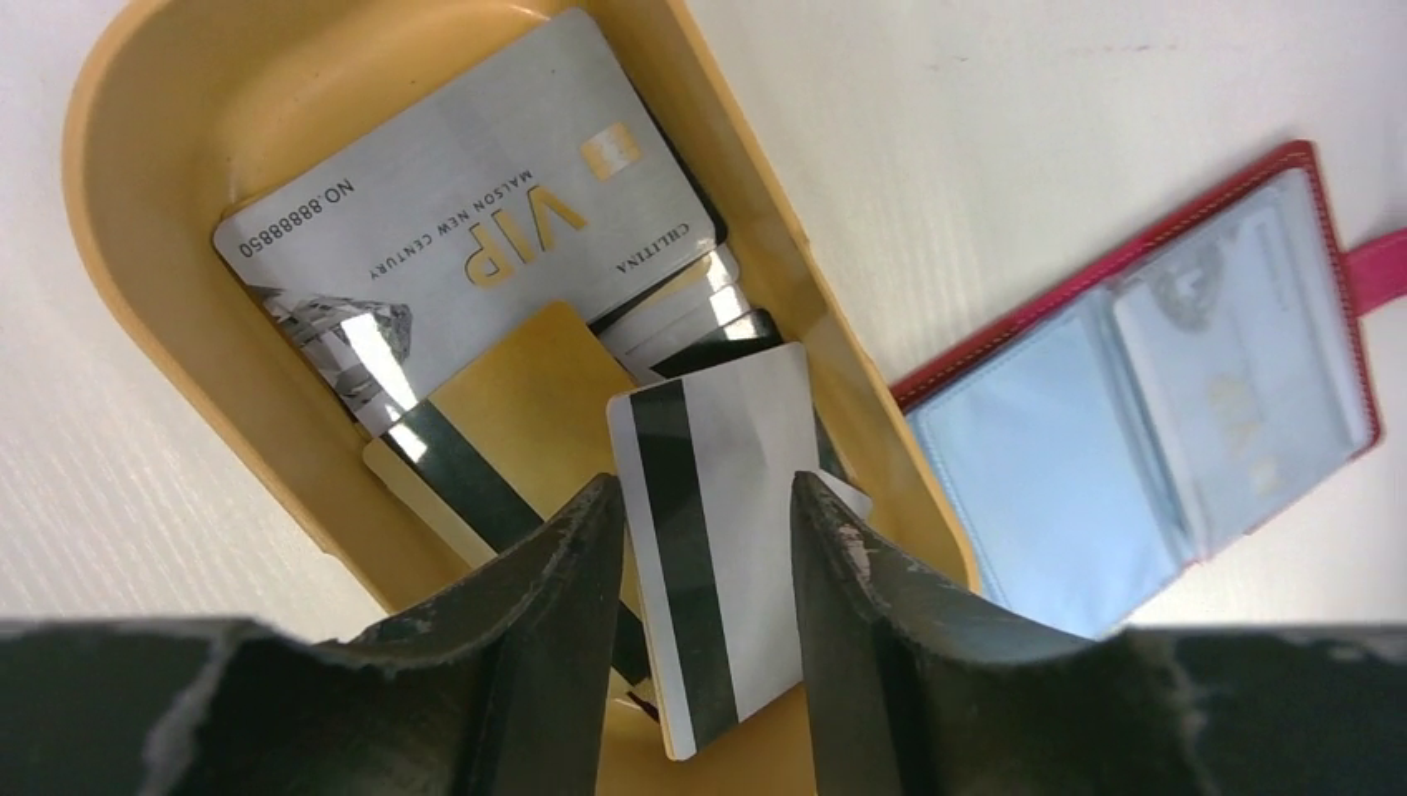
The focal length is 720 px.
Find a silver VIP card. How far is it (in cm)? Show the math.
Location: (510, 203)
Endpoints: (295, 341), (651, 122)
Apparent size = √((651 - 295)² + (341 - 122)²) = 418 px
Actual size ≈ 8.2 cm
Distance = focal length · actual size / apparent size = 720 · 8.2 / 418 = 14.1 cm
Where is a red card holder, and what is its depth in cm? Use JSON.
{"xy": [1369, 277], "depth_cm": 20.9}
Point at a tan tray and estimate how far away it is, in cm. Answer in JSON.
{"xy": [231, 90], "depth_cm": 12.9}
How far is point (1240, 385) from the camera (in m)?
0.204
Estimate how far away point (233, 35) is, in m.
0.122
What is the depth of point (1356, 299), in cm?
20.9
